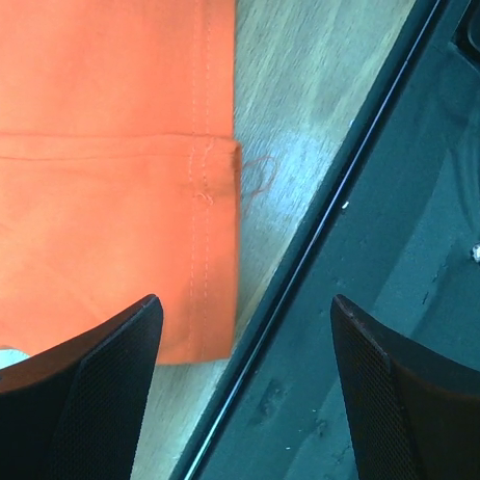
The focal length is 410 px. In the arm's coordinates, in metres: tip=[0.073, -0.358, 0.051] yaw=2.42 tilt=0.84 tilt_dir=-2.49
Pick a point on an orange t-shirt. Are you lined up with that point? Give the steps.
Orange t-shirt: at (84, 151)
Spot straight below the gripper: (230, 291)
Error right in the picture ≈ -0.061 m
Error up in the picture ≈ 0.062 m
Picture right, in the arm's axes = (cos(yaw), sin(yaw)) = (cos(2.42), sin(2.42)) = (-0.751, 0.661)
Picture up, in the arm's axes = (-sin(yaw), cos(yaw)) = (-0.661, -0.751)
Move = error right * picture right + error up * picture up = -0.061 * (-0.751, 0.661) + 0.062 * (-0.661, -0.751) = (0.005, -0.087) m
Target = tip + move = (0.073, -0.358) + (0.005, -0.087) = (0.078, -0.445) m
Length of the move = sqrt(0.005^2 + (-0.087)^2) = 0.087 m
Lined up (within 0.02 m)? 0.087 >= 0.02, so no
